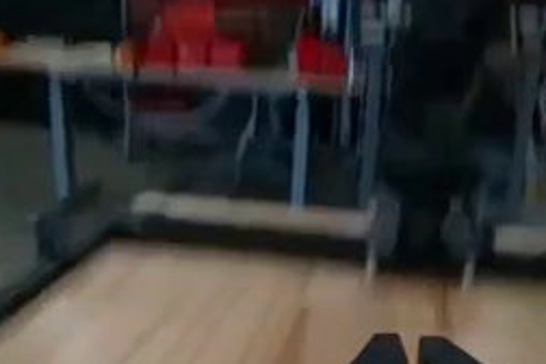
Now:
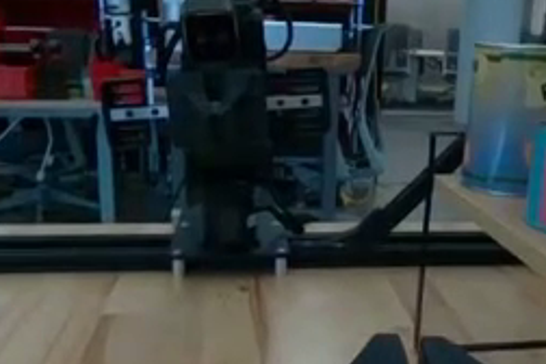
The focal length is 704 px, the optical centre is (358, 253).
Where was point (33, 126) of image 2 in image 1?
[241, 99]
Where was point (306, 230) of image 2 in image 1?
[497, 243]
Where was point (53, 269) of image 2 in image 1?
[259, 255]
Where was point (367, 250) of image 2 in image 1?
out of view
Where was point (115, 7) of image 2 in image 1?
out of view
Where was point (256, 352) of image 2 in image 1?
hidden
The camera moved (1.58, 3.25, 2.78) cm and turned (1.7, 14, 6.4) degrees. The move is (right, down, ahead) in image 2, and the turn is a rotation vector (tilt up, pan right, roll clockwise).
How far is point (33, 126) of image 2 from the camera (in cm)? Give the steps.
Match in image 1: (241, 99)
Lens distortion: small
With the camera's turn undone = (241, 99) rotated by (-1.7, -14, -6.4) degrees = (37, 135)
Disparity in y = 135 − 126 = 9 px, too small to triangulate
Estimated depth ≈ 342.7 cm
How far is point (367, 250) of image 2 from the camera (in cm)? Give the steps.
Match in image 1: out of view, so can't triangulate
Estimated depth ≈ 79.3 cm
